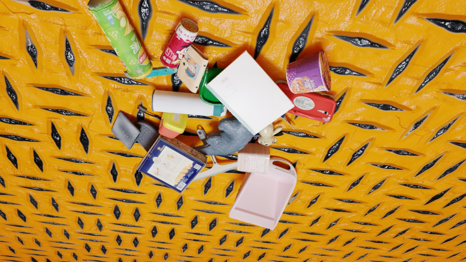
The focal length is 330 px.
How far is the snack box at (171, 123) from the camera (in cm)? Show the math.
Edge pixels: (159, 125), (186, 125)
Physical size ≈ 8.6 cm
Size in the image = 186 − 159 = 27 px
Distance from the camera = focal length × physical size ÷ size in the image = 330 × 8.6 ÷ 27 = 105.1 cm
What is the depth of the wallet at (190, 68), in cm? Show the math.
Edge pixels: (198, 50), (185, 85)
Physical size ≈ 10.4 cm
Size in the image = √((198 − 185)² + (85 − 50)²) = 37 px
Distance from the camera = focal length × physical size ÷ size in the image = 330 × 10.4 ÷ 37 = 92.8 cm
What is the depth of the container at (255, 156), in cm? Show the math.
Edge pixels: (237, 158), (269, 158)
Physical size ≈ 11.7 cm
Size in the image = 269 − 237 = 32 px
Distance from the camera = focal length × physical size ÷ size in the image = 330 × 11.7 ÷ 32 = 120.7 cm
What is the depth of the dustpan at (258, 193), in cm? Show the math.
Edge pixels: (281, 158), (252, 224)
Physical size ≈ 28.2 cm
Size in the image = √((281 − 252)² + (224 − 158)²) = 72 px
Distance from the camera = focal length × physical size ÷ size in the image = 330 × 28.2 ÷ 72 = 129.2 cm
